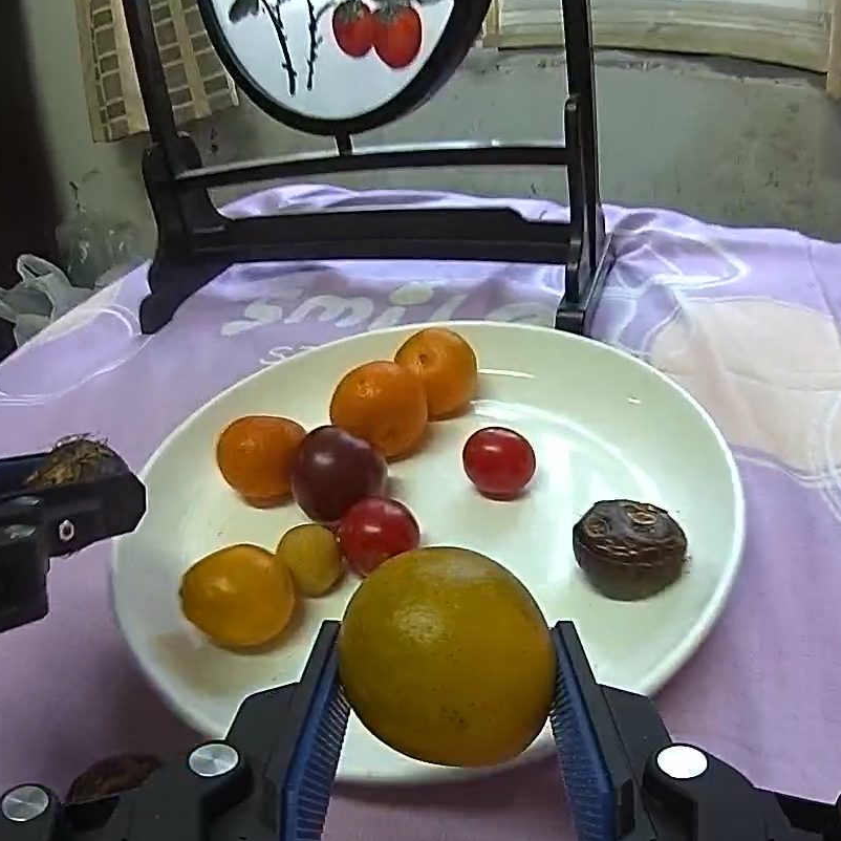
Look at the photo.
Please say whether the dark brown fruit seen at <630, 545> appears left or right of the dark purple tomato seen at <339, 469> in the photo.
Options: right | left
right
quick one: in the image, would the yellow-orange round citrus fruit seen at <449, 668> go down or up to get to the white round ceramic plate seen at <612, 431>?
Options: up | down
up
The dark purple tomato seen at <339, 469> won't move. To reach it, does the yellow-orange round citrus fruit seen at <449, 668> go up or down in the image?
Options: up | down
up
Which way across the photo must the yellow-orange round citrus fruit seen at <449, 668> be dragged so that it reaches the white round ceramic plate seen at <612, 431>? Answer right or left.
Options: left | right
right
